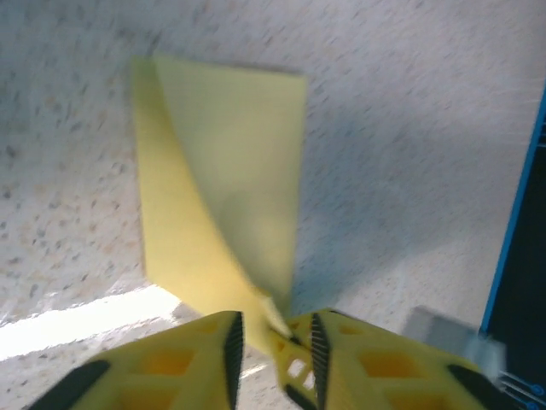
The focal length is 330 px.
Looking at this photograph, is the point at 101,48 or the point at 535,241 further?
the point at 535,241

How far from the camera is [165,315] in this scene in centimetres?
16.4

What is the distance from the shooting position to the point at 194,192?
15.9 centimetres

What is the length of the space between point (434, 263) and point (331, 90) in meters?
0.264

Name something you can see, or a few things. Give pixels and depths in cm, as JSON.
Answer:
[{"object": "sheet", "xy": [222, 189], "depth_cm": 16.9}]

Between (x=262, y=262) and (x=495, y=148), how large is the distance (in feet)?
1.239

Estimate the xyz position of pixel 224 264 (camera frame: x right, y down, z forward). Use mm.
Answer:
(-26, 32, 181)

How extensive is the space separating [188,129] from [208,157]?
0.017 m

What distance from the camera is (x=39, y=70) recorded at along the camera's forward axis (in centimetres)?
11.1

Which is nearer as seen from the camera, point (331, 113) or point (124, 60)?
point (124, 60)

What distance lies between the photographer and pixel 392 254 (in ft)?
0.994

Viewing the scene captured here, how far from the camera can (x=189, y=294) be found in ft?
0.560

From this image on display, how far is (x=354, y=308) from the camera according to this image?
281mm

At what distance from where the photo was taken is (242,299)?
19.5cm

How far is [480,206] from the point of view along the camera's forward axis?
0.430 metres

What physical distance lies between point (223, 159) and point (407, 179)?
0.188 metres

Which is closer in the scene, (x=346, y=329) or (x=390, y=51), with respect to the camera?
(x=346, y=329)

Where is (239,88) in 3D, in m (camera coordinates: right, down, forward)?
(-0.016, -0.057, 0.162)
